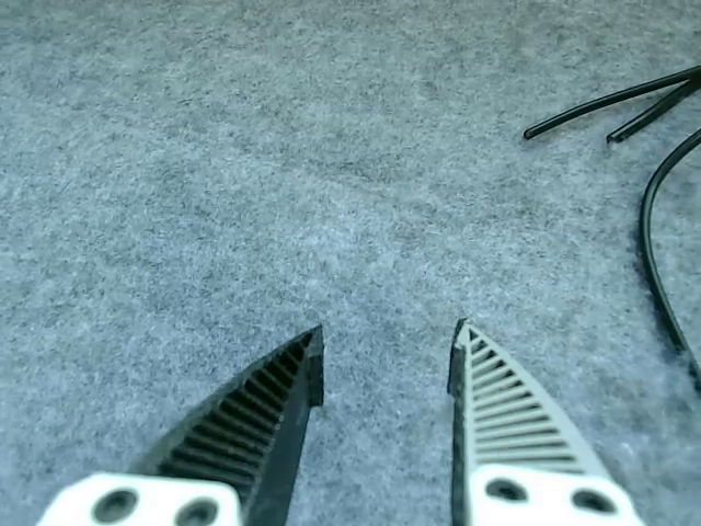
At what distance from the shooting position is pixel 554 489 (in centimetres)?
7.4

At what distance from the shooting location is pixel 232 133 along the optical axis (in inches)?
8.73

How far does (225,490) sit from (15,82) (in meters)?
0.28

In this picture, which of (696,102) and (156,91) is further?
(156,91)

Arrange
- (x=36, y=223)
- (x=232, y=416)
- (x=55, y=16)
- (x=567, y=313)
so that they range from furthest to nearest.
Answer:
(x=55, y=16) > (x=36, y=223) > (x=567, y=313) > (x=232, y=416)

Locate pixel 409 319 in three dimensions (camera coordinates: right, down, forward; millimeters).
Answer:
(20, 18, 170)

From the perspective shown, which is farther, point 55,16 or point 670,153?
point 55,16

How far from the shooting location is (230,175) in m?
0.21

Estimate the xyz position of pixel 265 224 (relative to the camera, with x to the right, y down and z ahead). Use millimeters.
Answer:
(-34, -17, 196)

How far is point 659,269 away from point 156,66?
0.791 ft

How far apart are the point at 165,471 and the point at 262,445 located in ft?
0.06

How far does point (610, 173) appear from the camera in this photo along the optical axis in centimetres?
18.5

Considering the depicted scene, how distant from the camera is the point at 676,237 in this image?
169mm

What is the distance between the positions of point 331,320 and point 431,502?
2.56 inches

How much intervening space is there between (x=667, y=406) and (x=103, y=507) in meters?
0.15

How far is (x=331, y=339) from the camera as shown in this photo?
0.558 feet

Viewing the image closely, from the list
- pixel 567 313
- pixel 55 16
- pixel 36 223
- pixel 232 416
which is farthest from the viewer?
pixel 55 16

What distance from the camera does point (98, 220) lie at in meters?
0.21

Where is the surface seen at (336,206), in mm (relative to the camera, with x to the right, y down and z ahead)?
(-6, -24, 195)

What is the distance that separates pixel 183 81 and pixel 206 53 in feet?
0.07

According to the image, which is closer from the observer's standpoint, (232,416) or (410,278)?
(232,416)

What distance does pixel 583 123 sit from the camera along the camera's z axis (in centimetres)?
19.7

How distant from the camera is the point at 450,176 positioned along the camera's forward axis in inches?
7.64
